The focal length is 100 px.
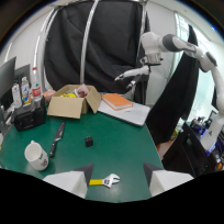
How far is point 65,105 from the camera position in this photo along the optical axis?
1.707ft

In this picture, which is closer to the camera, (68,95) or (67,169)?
(67,169)

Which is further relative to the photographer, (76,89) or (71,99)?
(76,89)

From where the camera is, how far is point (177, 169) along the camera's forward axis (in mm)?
591

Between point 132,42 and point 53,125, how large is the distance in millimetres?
946

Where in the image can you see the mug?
(36,155)

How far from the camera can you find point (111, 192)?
23.0 centimetres

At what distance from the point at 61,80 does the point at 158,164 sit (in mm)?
1078

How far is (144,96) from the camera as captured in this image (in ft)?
2.75

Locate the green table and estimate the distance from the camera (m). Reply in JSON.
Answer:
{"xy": [122, 144], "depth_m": 0.429}

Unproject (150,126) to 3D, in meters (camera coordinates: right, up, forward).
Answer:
(0.579, -0.218, 1.336)

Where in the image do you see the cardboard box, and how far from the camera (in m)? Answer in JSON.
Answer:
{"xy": [70, 103], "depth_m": 0.526}

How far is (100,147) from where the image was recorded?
401 mm

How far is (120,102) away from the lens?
27.70 inches

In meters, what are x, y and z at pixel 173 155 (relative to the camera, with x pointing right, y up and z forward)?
(0.595, -0.413, 0.711)

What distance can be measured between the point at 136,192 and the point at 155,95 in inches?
56.97

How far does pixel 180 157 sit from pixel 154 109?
30.78 inches

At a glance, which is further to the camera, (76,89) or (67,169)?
(76,89)

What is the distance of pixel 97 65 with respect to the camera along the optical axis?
0.76 meters

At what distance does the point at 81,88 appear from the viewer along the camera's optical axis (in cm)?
69.2
